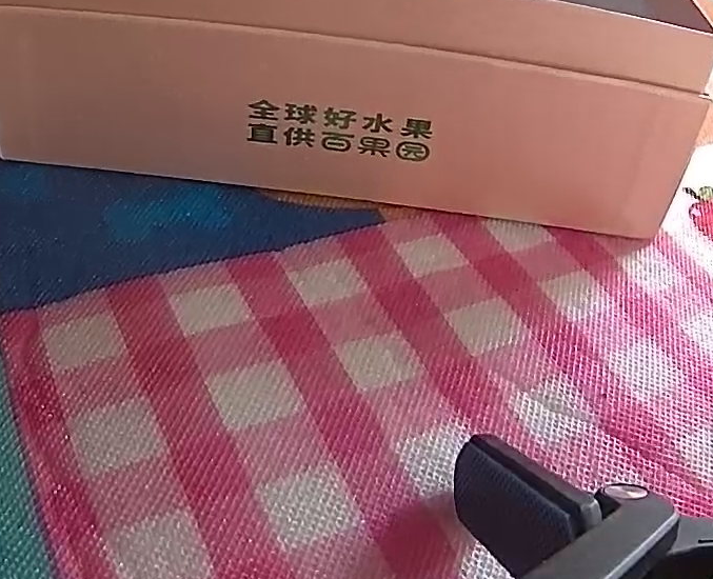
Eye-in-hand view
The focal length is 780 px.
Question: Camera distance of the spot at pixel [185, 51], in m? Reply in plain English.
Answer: Along the camera's viewing axis, the spot at pixel [185, 51] is 0.185 metres out.

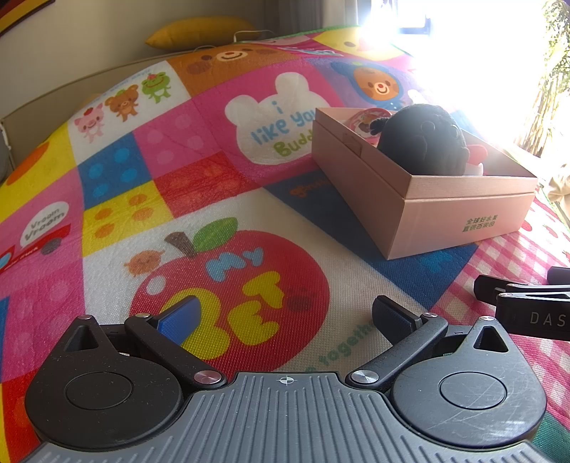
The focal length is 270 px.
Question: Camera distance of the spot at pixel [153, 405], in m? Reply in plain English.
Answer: Along the camera's viewing axis, the spot at pixel [153, 405] is 0.044 metres out.

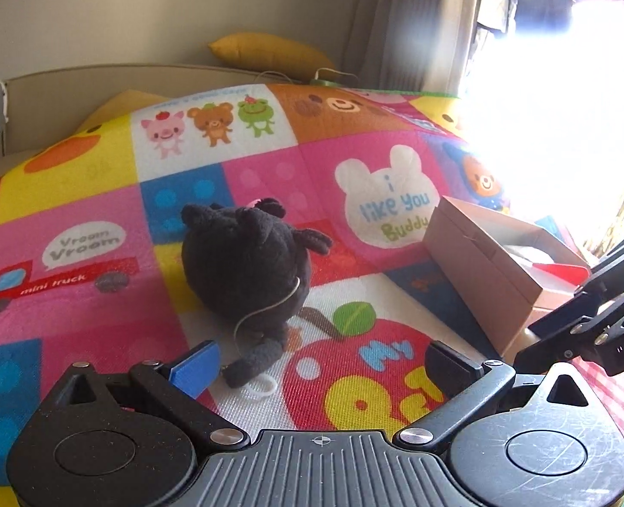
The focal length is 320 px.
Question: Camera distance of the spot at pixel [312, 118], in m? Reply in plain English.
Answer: Along the camera's viewing axis, the spot at pixel [312, 118] is 0.398 metres out.

